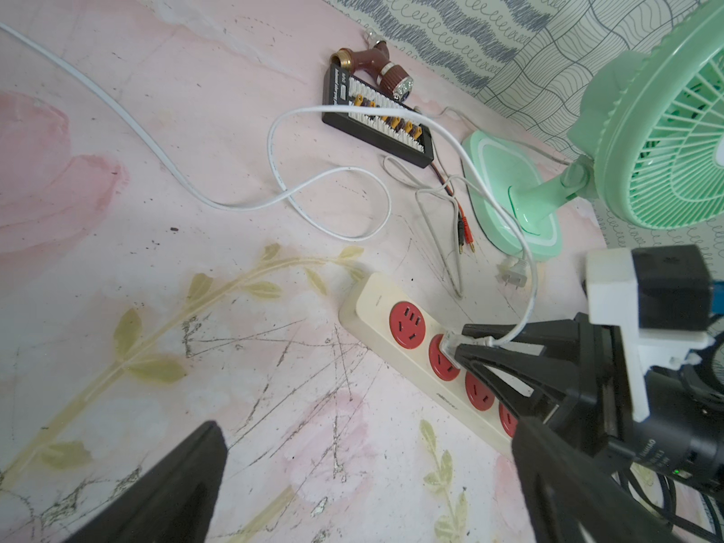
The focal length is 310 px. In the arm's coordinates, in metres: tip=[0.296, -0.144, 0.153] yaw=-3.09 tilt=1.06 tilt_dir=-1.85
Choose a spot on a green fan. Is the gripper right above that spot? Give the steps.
Green fan: pixel (716, 122)
Where the gripper would land: (264, 439)
Error right in the picture ≈ 0.299 m
Error up in the picture ≈ 0.228 m
Picture right, in the arm's axes = (cos(yaw), sin(yaw)) = (cos(-3.09), sin(-3.09)) = (-0.999, -0.052)
Picture up, in the arm's axes = (-sin(yaw), cos(yaw)) = (0.052, -0.999)
Move = error right * picture right + error up * picture up = 0.299 * (-0.999, -0.052) + 0.228 * (0.052, -0.999) = (-0.287, -0.243) m
New position = tip + move = (0.296, -0.144) + (-0.287, -0.243) = (0.009, -0.387) m
Distance to move = sqrt((-0.287)^2 + (-0.243)^2) = 0.376 m
Lined up (within 0.02 m)? 0.376 >= 0.02, so no
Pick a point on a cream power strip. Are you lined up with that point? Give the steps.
Cream power strip: pixel (372, 297)
Where the gripper would land: (264, 439)
Error right in the picture ≈ 0.063 m
Error up in the picture ≈ 0.095 m
Picture right, in the arm's axes = (cos(yaw), sin(yaw)) = (cos(-3.09), sin(-3.09)) = (-0.999, -0.052)
Picture up, in the arm's axes = (-sin(yaw), cos(yaw)) = (0.052, -0.999)
Move = error right * picture right + error up * picture up = 0.063 * (-0.999, -0.052) + 0.095 * (0.052, -0.999) = (-0.058, -0.098) m
New position = tip + move = (0.296, -0.144) + (-0.058, -0.098) = (0.238, -0.242) m
Distance to move = sqrt((-0.058)^2 + (-0.098)^2) = 0.114 m
Lined up (within 0.02 m)? 0.114 >= 0.02, so no
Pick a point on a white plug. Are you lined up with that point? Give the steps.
White plug: pixel (450, 340)
Where the gripper would land: (264, 439)
Error right in the picture ≈ 0.133 m
Error up in the picture ≈ 0.068 m
Picture right, in the arm's axes = (cos(yaw), sin(yaw)) = (cos(-3.09), sin(-3.09)) = (-0.999, -0.052)
Picture up, in the arm's axes = (-sin(yaw), cos(yaw)) = (0.052, -0.999)
Move = error right * picture right + error up * picture up = 0.133 * (-0.999, -0.052) + 0.068 * (0.052, -0.999) = (-0.129, -0.075) m
New position = tip + move = (0.296, -0.144) + (-0.129, -0.075) = (0.167, -0.219) m
Distance to move = sqrt((-0.129)^2 + (-0.075)^2) = 0.149 m
Lined up (within 0.02 m)? 0.149 >= 0.02, so no
